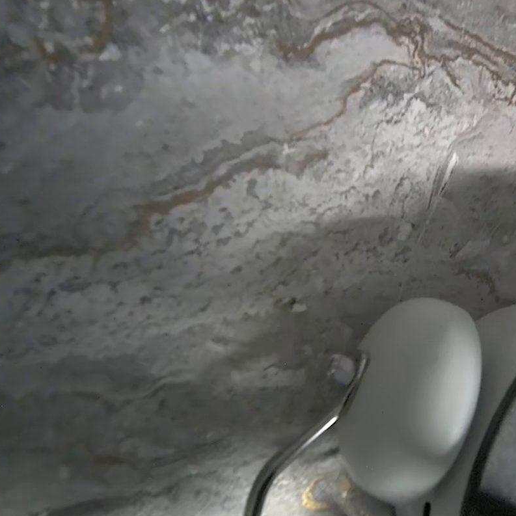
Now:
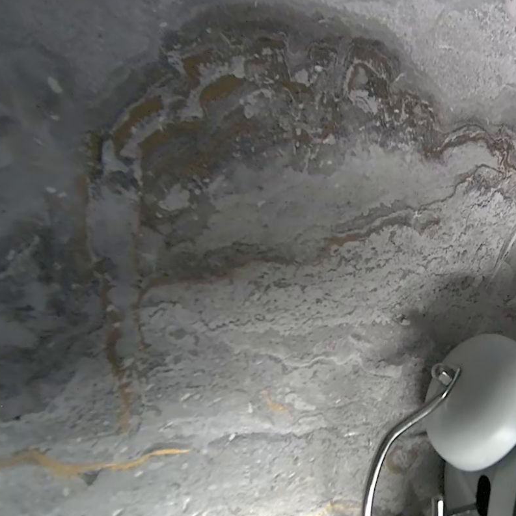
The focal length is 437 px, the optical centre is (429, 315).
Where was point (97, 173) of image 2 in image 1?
out of view
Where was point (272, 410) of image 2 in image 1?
[103, 467]
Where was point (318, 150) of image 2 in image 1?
[93, 73]
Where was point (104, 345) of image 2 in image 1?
out of view
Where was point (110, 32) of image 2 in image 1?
out of view
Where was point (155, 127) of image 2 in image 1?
out of view
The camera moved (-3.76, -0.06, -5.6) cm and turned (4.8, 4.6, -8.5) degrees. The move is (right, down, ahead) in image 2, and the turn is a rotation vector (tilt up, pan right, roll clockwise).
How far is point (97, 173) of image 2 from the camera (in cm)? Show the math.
Match in image 1: out of view, so can't triangulate
Estimated depth ≈ 12.2 cm
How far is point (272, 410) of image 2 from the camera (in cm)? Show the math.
Match in image 1: (103, 467)
Lens distortion: small, but non-square pixels can throw off triangulation
Estimated depth ≈ 15.2 cm
